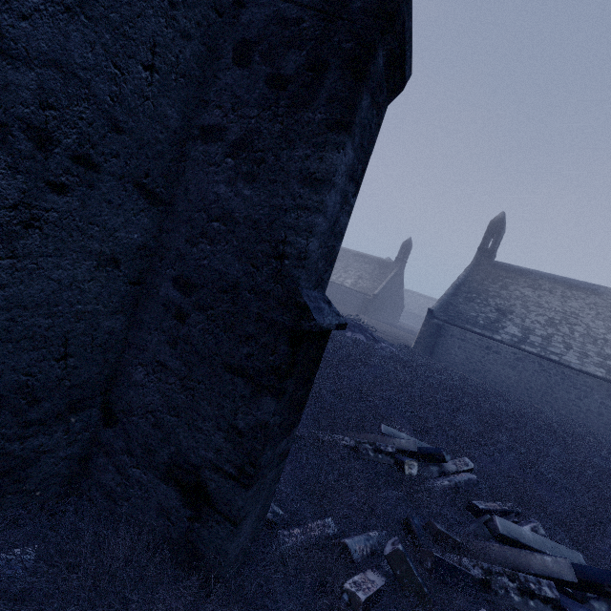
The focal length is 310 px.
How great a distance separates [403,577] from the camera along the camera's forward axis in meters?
2.45

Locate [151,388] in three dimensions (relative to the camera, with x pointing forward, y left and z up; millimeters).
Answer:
(2104, 1062, -569)

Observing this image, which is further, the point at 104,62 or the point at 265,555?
the point at 265,555

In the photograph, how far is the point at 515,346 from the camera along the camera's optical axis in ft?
62.3

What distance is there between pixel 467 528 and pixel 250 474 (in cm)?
320

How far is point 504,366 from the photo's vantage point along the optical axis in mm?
19312

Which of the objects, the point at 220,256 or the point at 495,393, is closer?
the point at 220,256

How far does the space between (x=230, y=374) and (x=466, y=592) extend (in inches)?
114

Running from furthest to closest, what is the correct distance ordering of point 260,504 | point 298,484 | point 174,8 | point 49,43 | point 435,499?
1. point 435,499
2. point 298,484
3. point 260,504
4. point 174,8
5. point 49,43

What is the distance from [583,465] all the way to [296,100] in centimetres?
1078

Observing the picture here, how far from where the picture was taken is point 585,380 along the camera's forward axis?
17.2m

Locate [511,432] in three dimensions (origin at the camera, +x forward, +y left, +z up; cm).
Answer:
(829, -558, -346)

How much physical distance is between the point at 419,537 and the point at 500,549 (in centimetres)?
97

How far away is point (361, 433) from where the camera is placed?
4.78m

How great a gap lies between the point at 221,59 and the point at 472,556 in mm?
4765

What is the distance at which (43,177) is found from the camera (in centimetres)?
155

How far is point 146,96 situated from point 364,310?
1617 inches

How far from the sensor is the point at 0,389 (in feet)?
5.62

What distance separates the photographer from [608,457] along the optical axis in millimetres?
10828

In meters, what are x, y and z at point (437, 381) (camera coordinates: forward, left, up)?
(11.68, -5.06, -2.90)

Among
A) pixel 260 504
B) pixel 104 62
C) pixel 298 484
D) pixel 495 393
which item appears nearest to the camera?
pixel 104 62

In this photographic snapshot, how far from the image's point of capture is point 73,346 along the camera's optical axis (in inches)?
75.6
